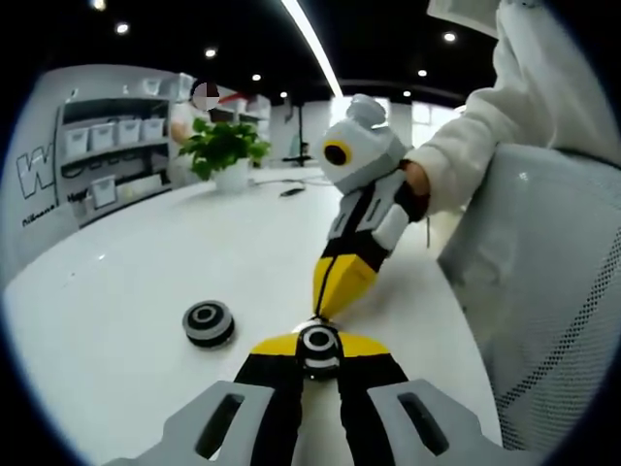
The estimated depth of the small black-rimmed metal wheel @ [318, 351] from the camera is 10 cm.
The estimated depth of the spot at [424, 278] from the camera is 21 cm.
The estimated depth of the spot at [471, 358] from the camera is 10 cm.
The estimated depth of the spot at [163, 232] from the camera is 36 cm.
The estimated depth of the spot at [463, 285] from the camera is 21 cm.
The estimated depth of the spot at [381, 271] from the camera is 23 cm.
